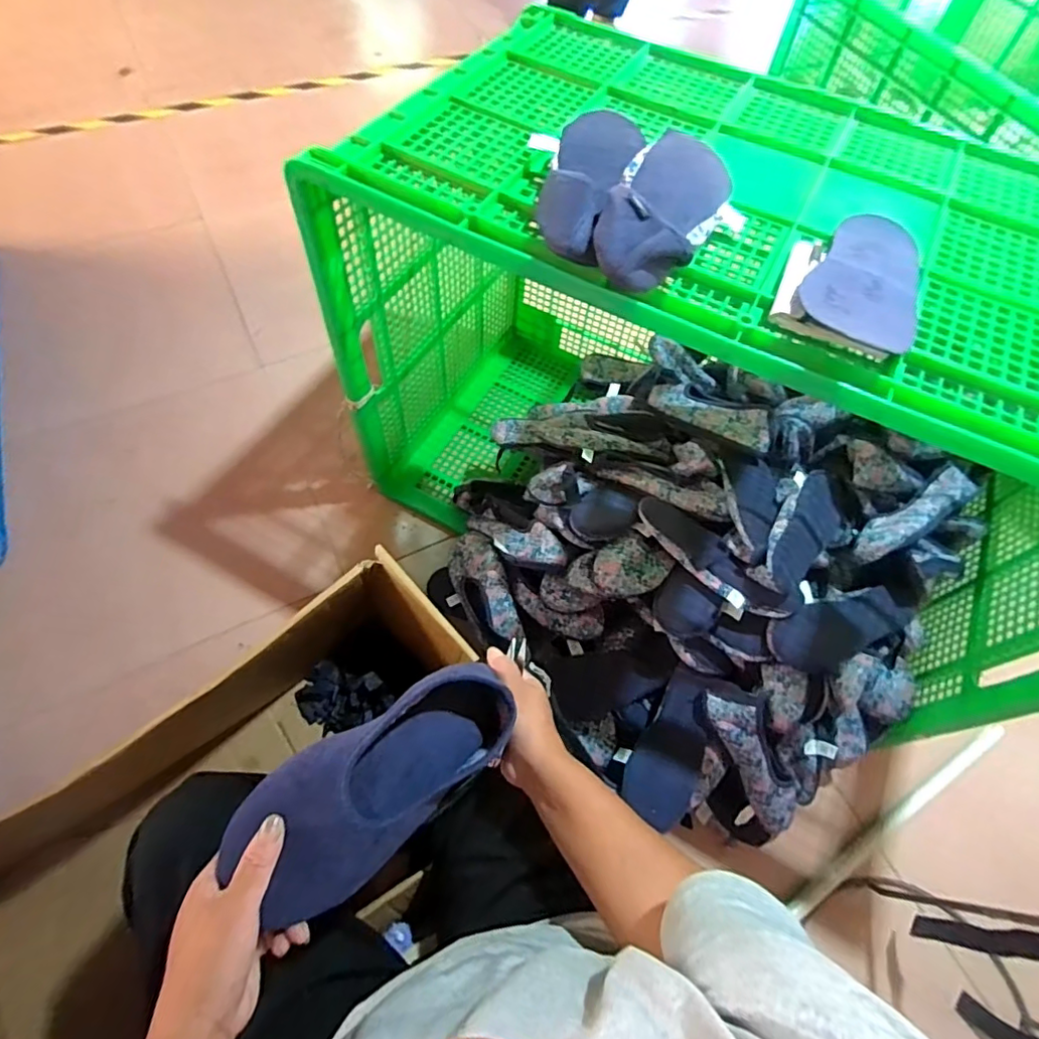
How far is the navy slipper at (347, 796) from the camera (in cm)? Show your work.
Opposite edges: (224, 887), (479, 663)
Real size across the view ≈ 27.3 cm
Apparent size = sqrt((479 - 224)^2 + (887 - 663)^2) = 339 px
Focal length ≈ 570 px
Depth = focal length * real size / apparent size = 570 * 27.3 / 339 = 45.9 cm
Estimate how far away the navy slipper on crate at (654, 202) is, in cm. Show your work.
Opposite edges: (713, 149), (605, 278)
Real size across the view ≈ 16.6 cm
Apparent size = sqrt((713 - 605)^2 + (278 - 149)^2) = 168 px
Depth = focal length * real size / apparent size = 570 * 16.6 / 168 = 56.3 cm
